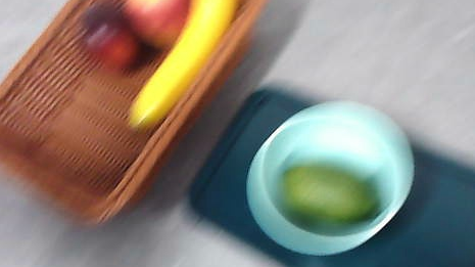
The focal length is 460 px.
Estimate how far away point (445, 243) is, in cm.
38.0
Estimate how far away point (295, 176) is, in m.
0.369
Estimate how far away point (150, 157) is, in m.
0.393
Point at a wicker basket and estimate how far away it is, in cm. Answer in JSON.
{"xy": [53, 123], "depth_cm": 48.2}
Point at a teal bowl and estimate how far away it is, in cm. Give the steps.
Location: (352, 137)
Edge pixels: (279, 127), (380, 228)
Size in the image = sqrt((380 - 279)^2 + (228 - 127)^2) = 143 px
True size ≈ 11.7 cm
Depth = focal length * true size / size in the image = 460 * 11.7 / 143 = 37.6 cm
